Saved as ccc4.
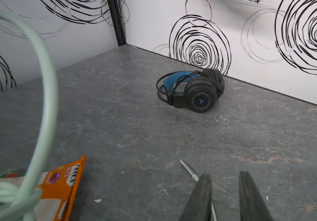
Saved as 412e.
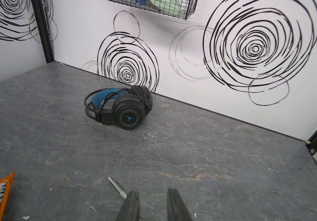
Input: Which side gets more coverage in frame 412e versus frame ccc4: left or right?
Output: Right.
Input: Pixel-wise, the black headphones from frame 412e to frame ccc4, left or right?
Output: Right.
